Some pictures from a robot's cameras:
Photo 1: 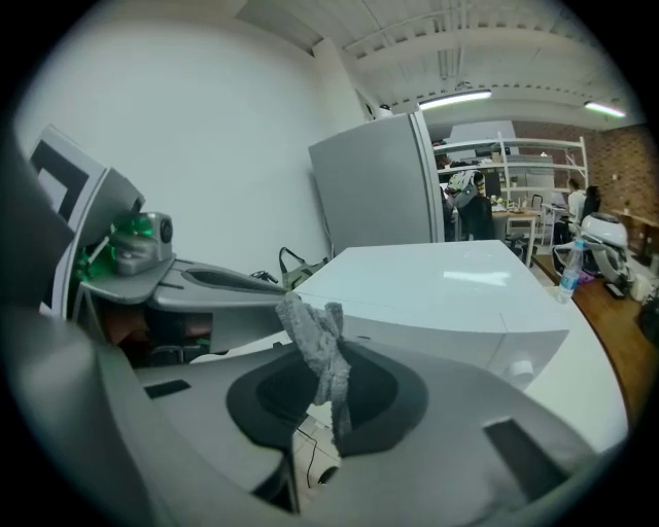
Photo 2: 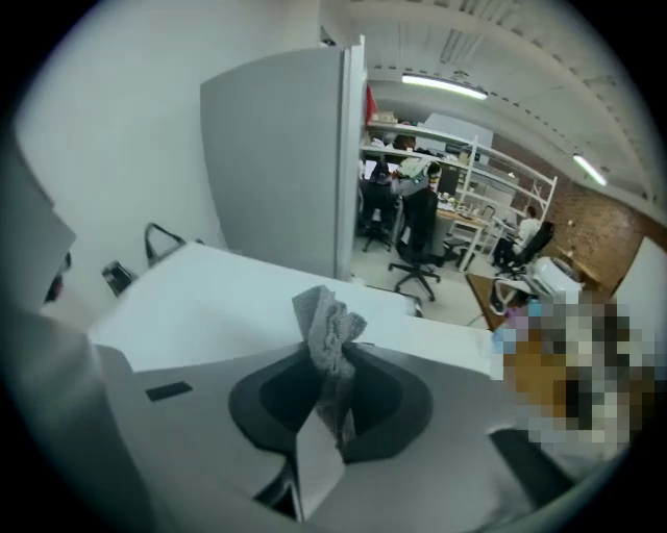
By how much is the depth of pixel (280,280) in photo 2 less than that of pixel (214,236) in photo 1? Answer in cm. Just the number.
25.9
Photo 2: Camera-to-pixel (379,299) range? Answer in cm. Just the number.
20.7
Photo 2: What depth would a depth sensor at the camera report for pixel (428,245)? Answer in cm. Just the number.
124.9
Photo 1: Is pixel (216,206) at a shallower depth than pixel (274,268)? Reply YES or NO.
YES
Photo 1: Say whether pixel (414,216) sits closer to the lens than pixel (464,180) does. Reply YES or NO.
YES
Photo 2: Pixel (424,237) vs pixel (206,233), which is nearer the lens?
pixel (206,233)
